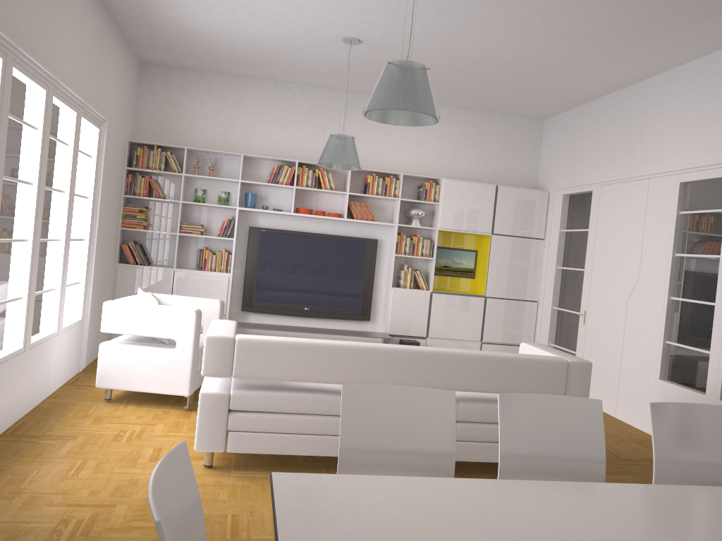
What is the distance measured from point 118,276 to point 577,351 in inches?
214

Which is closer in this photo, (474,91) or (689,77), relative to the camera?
(689,77)

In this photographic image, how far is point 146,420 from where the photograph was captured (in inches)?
189

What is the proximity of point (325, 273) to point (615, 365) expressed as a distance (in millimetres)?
3573

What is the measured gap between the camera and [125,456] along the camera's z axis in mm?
3996

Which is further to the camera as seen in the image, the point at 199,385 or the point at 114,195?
the point at 114,195

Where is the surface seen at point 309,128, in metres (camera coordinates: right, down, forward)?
(-0.66, -1.67, 8.10)

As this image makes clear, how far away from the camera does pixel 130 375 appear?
16.8ft

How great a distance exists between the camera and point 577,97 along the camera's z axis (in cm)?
738

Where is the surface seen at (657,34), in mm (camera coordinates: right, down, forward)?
(2484, -1866, 5238)

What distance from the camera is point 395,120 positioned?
3.85 meters

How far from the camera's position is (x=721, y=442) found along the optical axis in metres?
2.76

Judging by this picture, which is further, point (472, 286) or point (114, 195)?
point (472, 286)

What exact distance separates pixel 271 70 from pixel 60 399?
4372 mm

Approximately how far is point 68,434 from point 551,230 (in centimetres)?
609

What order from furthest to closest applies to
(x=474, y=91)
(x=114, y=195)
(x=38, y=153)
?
(x=474, y=91)
(x=114, y=195)
(x=38, y=153)

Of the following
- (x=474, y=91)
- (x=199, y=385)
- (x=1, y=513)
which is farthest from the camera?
(x=474, y=91)

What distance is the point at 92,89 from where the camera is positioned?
5.64 m

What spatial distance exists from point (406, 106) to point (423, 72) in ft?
0.90

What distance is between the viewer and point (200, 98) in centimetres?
785

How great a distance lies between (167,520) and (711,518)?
5.56 feet

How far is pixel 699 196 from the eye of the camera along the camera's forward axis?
5583 mm

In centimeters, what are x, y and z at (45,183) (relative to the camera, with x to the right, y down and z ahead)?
(-240, -56, 475)
